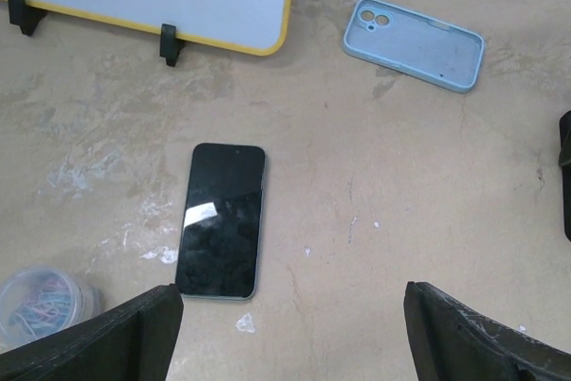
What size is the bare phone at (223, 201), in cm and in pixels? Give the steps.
Real size: about 14.3 cm
Edge pixels: (213, 297), (229, 145)
Apparent size = sqrt((229 - 213)^2 + (297 - 145)^2) = 153 px
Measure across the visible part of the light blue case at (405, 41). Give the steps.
Real size: about 15.2 cm
Edge pixels: (349, 22), (479, 66)
Apparent size = sqrt((479 - 349)^2 + (66 - 22)^2) = 137 px
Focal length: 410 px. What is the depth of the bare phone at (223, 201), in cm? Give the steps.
Depth = focal length * real size / apparent size = 410 * 14.3 / 153 = 38.3 cm
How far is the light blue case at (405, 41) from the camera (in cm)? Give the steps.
Depth = focal length * real size / apparent size = 410 * 15.2 / 137 = 45.5 cm
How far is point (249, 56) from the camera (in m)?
0.431
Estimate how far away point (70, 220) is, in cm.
36.4
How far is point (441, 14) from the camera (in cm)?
47.1
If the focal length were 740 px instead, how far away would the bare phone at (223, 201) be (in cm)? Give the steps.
Depth = focal length * real size / apparent size = 740 * 14.3 / 153 = 69.2 cm
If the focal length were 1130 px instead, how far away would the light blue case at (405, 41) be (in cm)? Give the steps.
Depth = focal length * real size / apparent size = 1130 * 15.2 / 137 = 125.4 cm
